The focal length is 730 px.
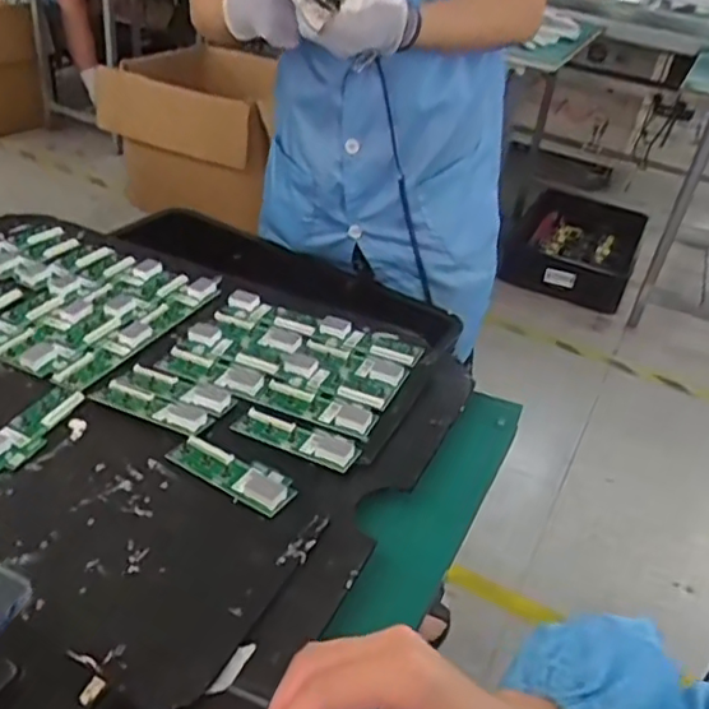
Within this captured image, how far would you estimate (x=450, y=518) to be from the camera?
0.548m

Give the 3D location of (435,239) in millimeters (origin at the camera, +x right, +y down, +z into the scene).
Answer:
(123, -175, 1101)

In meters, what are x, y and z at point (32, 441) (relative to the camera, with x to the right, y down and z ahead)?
(-0.240, 0.065, 0.543)

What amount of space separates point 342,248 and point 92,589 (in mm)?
785

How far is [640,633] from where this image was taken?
36.5cm

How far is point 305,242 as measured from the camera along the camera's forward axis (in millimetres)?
1186

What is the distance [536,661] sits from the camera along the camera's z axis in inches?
15.05

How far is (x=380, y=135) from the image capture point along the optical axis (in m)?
1.009

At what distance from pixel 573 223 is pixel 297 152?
6.270ft

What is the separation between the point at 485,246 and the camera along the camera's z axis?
3.778ft

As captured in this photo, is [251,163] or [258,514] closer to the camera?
[258,514]

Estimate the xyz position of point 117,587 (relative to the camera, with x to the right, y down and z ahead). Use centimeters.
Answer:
(-14.6, 14.4, 44.9)

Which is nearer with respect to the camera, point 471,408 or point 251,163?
point 471,408

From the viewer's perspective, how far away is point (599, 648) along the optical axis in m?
0.368

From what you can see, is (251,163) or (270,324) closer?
(270,324)

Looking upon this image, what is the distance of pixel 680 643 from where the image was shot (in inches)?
57.79

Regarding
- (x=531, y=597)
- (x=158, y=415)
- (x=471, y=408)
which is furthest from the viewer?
(x=531, y=597)

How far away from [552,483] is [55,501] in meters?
1.414

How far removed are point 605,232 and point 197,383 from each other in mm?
2414

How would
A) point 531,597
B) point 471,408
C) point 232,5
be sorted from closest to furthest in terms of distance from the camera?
point 471,408 → point 232,5 → point 531,597

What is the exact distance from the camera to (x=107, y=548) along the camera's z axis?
473 millimetres

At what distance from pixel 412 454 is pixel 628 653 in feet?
0.795

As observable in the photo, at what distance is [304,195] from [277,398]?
0.575m
